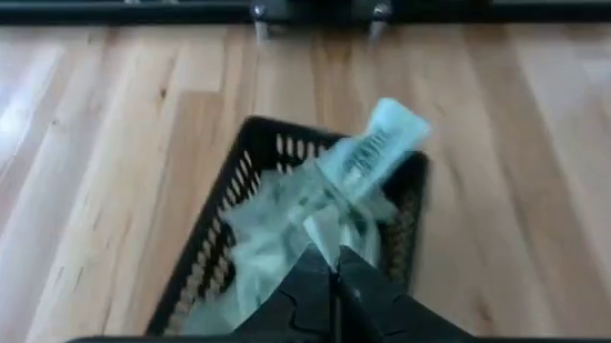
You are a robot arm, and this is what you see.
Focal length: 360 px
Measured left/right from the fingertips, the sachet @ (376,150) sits 3.2 cm to the right.
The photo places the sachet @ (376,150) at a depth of 20.3 cm.
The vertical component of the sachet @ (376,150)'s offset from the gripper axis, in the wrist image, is 1.4 cm up.
